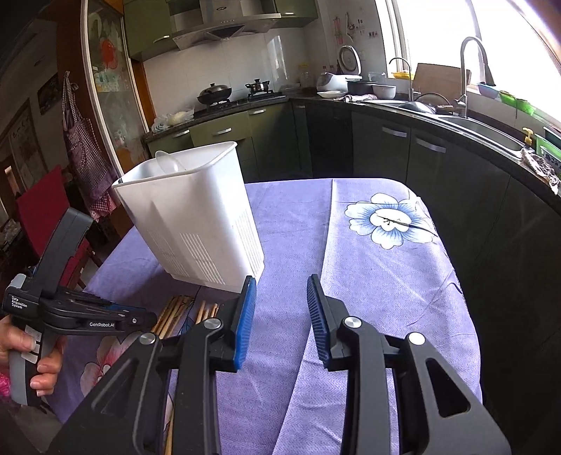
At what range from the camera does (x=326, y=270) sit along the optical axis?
0.810 feet

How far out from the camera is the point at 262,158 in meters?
1.828

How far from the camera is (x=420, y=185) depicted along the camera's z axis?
0.652 meters

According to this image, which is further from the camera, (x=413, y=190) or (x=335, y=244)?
(x=413, y=190)

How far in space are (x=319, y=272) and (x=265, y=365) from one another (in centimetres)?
12.3

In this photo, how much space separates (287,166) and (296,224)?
1725 millimetres

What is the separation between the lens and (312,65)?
1.767 metres

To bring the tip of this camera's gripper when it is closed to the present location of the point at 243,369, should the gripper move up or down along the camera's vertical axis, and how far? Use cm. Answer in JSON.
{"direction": "down", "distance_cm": 9.3}

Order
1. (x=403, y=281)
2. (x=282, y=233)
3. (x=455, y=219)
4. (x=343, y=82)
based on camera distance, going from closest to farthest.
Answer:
(x=403, y=281) < (x=282, y=233) < (x=455, y=219) < (x=343, y=82)

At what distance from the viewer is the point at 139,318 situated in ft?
0.608

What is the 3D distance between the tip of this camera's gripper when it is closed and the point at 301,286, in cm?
11.4

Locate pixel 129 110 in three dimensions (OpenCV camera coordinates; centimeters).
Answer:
(-118.3, -95.6, 121.0)

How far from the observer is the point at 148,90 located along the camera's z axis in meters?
1.534

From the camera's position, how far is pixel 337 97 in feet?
3.660

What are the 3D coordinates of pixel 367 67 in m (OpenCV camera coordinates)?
(0.683, -1.265, 1.202)

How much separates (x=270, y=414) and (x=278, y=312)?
0.350 feet

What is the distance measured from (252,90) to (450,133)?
69.41 inches

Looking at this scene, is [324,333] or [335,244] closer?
[324,333]

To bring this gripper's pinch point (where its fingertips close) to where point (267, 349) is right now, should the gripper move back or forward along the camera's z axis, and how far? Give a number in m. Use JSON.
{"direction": "forward", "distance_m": 0.056}

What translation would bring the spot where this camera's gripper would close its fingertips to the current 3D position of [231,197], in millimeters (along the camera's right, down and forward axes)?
(-40, -64, 45)

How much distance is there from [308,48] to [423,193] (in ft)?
6.850

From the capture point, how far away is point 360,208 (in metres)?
0.331

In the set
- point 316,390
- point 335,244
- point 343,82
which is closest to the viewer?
point 316,390

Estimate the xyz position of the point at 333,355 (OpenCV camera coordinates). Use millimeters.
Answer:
(18, 42, 63)

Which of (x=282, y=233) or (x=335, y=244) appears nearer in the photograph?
(x=335, y=244)

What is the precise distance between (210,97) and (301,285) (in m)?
1.882

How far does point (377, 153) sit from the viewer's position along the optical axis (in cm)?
84.5
